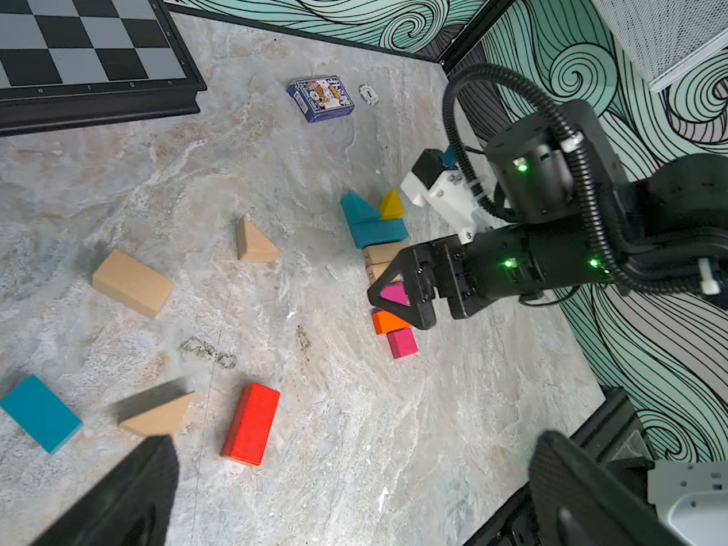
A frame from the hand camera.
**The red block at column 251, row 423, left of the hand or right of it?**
left

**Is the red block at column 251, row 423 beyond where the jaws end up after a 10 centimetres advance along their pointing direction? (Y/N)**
Y.

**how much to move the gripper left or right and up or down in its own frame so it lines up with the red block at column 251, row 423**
8.8 centimetres to the left and 20.8 centimetres down.

